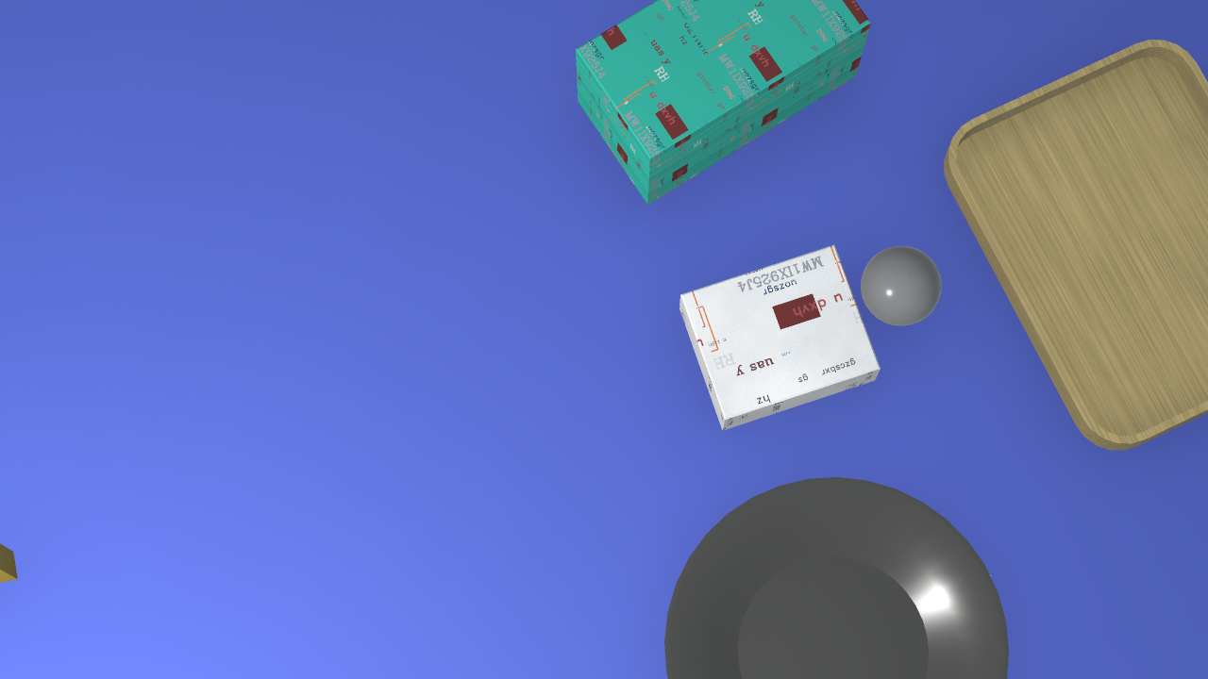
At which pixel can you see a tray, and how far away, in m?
(1102, 234), 1.212 m

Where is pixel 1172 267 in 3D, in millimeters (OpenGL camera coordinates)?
(287, 36, -1208)

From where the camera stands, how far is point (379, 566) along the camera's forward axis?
117.7cm

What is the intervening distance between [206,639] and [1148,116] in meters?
0.543

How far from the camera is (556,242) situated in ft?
3.989

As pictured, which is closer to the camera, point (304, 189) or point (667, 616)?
point (667, 616)

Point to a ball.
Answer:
(900, 286)

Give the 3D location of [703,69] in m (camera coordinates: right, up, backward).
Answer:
(0.048, 0.130, -1.155)

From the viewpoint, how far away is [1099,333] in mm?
1200

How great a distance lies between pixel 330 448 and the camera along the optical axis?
3.908 ft

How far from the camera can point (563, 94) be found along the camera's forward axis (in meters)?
1.234

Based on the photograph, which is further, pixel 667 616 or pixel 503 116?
pixel 503 116

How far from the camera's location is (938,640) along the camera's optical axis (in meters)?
1.161

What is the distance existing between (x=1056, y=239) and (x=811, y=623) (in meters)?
0.233

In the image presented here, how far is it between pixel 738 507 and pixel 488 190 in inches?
8.27

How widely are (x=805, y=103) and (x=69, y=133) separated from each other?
37.8 cm

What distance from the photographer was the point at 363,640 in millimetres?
1169

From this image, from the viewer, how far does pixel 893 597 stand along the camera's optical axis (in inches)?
46.01
